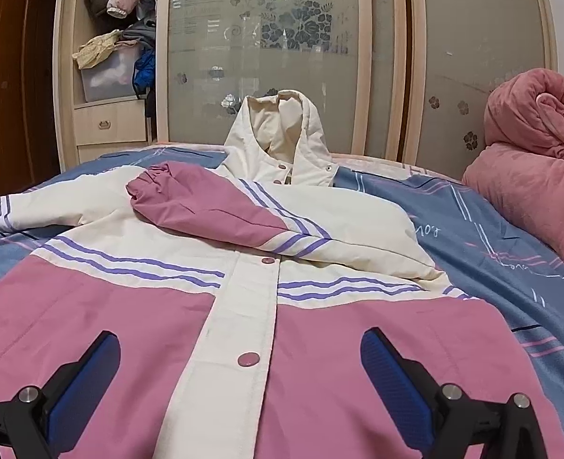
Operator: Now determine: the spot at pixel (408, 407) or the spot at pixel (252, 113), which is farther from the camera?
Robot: the spot at pixel (252, 113)
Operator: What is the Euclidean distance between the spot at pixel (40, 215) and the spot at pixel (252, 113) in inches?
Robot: 20.0 in
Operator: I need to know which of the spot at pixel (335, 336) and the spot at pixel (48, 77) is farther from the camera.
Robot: the spot at pixel (48, 77)
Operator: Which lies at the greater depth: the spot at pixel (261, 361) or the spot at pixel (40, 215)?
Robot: the spot at pixel (40, 215)
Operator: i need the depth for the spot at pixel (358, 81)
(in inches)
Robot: 37.8 in
